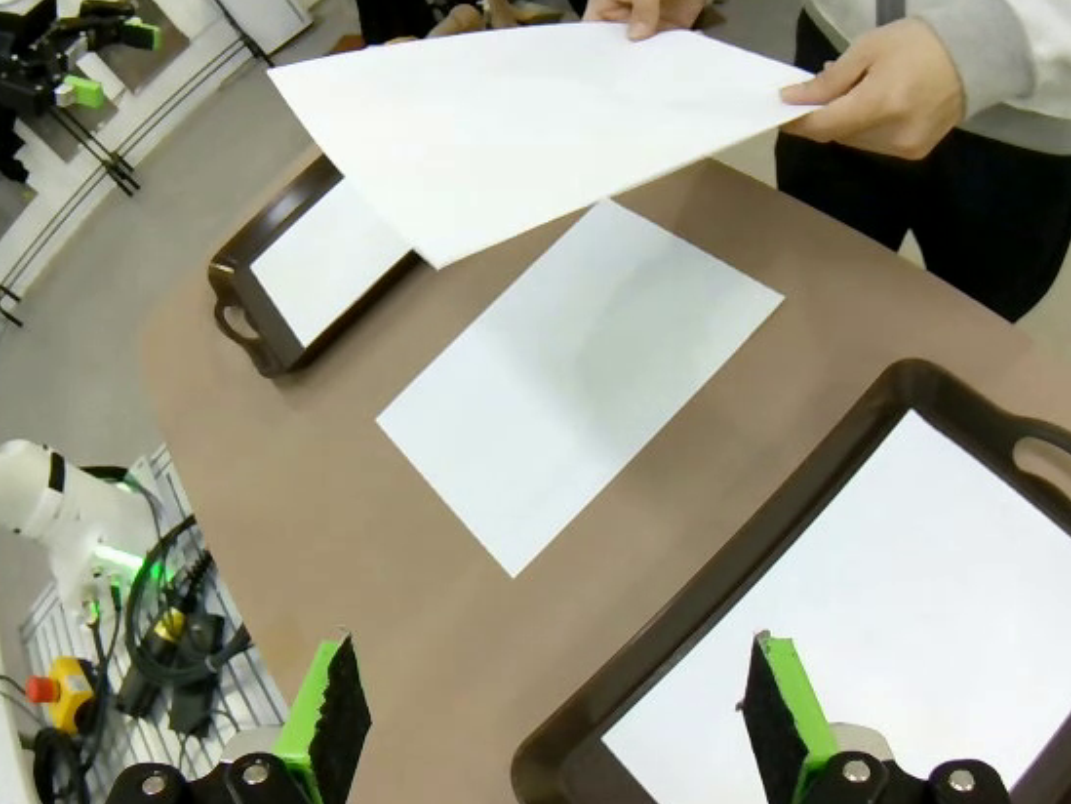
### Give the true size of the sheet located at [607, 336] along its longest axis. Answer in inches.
approximately 11.5in

